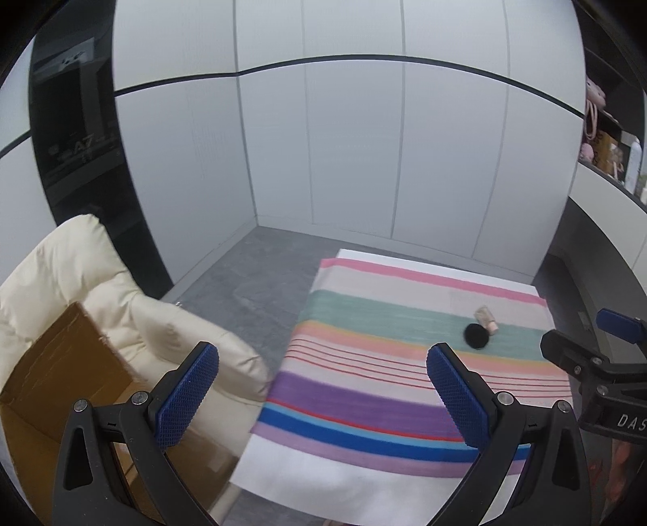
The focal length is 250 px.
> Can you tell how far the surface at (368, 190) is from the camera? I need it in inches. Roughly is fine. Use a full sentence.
Measured from the camera, the surface at (368, 190) is 47 inches away.
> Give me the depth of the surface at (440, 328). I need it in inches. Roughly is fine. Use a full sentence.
The z-distance from the camera to the surface at (440, 328) is 16 inches.
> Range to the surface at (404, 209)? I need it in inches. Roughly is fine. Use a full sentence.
The estimated depth of the surface at (404, 209) from the camera is 47 inches.
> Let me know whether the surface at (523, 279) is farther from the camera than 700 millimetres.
yes
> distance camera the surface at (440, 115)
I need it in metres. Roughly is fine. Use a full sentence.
The surface at (440, 115) is at a depth of 0.83 metres.
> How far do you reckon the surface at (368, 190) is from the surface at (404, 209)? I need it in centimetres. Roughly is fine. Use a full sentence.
The distance from the surface at (368, 190) to the surface at (404, 209) is 21 centimetres.
